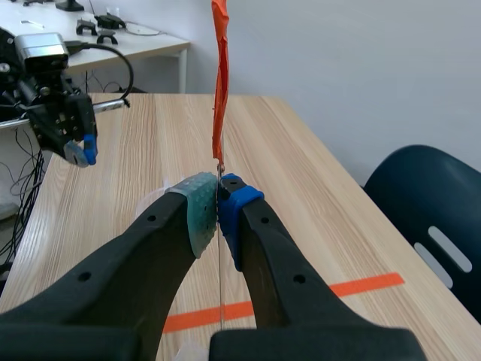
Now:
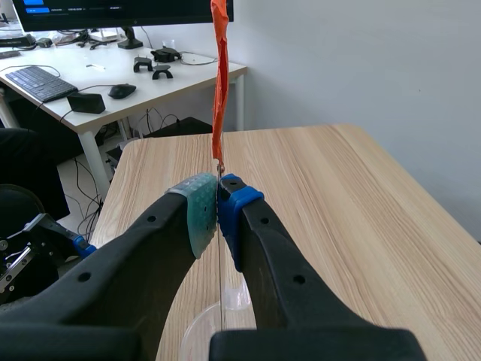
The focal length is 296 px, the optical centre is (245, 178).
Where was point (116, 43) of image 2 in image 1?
[54, 4]
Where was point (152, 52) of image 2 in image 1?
[95, 17]
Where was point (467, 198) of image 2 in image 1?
[362, 163]
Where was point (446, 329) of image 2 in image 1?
[319, 222]
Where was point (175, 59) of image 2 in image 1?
[119, 27]
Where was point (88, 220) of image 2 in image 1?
[21, 183]
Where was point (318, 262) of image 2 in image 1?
hidden
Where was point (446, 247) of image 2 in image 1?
[330, 178]
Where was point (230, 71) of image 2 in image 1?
[174, 45]
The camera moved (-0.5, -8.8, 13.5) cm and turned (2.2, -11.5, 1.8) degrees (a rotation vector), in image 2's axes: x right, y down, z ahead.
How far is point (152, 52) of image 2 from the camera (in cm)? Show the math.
Same point in image 1: (95, 17)
Lens distortion: small
With the camera's turn undone = (95, 17) rotated by (-2.2, 11.5, -1.8) degrees = (161, 46)
Parallax in x = 161 - 152 = 9 px, too small to triangulate
Estimated depth ≈ 122.9 cm
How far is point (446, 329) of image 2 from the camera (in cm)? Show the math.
Same point in image 1: (319, 222)
Lens distortion: small
With the camera's turn undone = (319, 222) rotated by (-2.2, 11.5, -1.8) degrees = (389, 234)
Parallax in y = 234 - 329 = -95 px
Pixels from centre = 234 - 178 = 56 px
Depth = (focal length × move down - pixels from centre × move ahead) / parallax = (296 × (-8.8) - 56 × 13.5) / (-95) = (-2604.8 - 756) / (-95) = -3360.8 / (-95) = 35.4 cm
